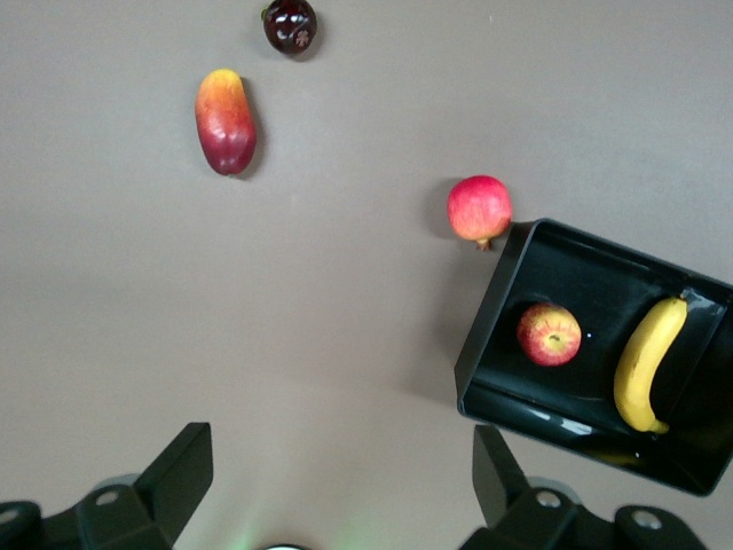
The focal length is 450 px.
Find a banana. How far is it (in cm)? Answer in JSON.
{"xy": [645, 364], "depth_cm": 55.1}
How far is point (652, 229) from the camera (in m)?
0.562
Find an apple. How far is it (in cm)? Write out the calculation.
Position in the image: (549, 335)
Endpoints: (525, 311), (572, 358)
Size in the image = √((572 - 525)² + (358 - 311)²) = 66 px
Real size ≈ 7.8 cm
Depth = focal length × real size / size in the image = 450 × 7.8 / 66 = 53.2 cm
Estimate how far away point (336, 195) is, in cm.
57.2
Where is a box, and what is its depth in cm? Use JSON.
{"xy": [488, 332], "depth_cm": 49.8}
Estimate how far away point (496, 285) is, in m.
0.542
